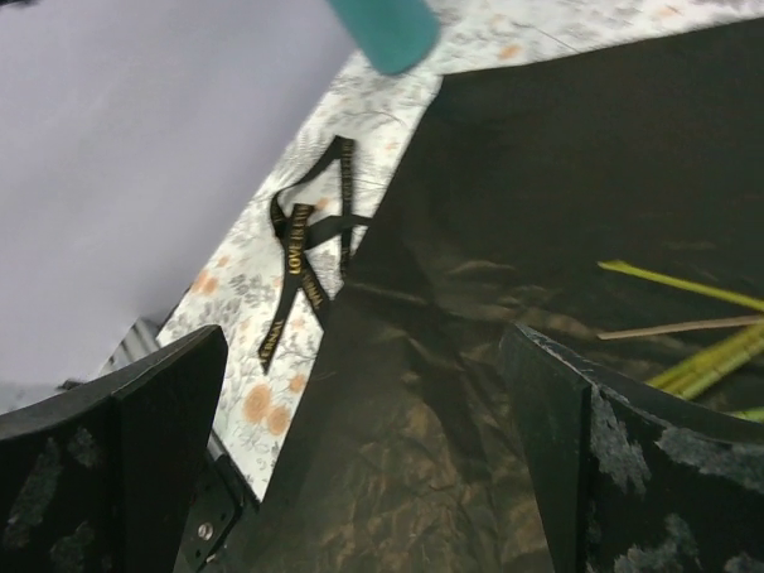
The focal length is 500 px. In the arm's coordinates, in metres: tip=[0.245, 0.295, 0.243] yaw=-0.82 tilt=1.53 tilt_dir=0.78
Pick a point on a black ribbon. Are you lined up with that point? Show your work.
Black ribbon: pixel (298, 237)
Where the gripper would land if lowered vertically: (589, 487)
Offset right in the picture ≈ -0.229 m
Offset up in the picture ≈ 0.293 m
Picture right, in the arm's axes = (cos(yaw), sin(yaw)) = (cos(-0.82), sin(-0.82)) = (0.682, -0.731)
Picture up, in the arm's axes = (-sin(yaw), cos(yaw)) = (0.731, 0.682)
Move = offset right × picture right + offset up × picture up = -0.229 × (0.682, -0.731) + 0.293 × (0.731, 0.682) = (0.058, 0.367) m
Target = tip + move = (0.245, 0.295) + (0.058, 0.367) = (0.303, 0.662) m
Distance to move = √(0.058² + 0.367²) = 0.372 m
Lined up (within 0.02 m)? 0.372 ≥ 0.02, so no
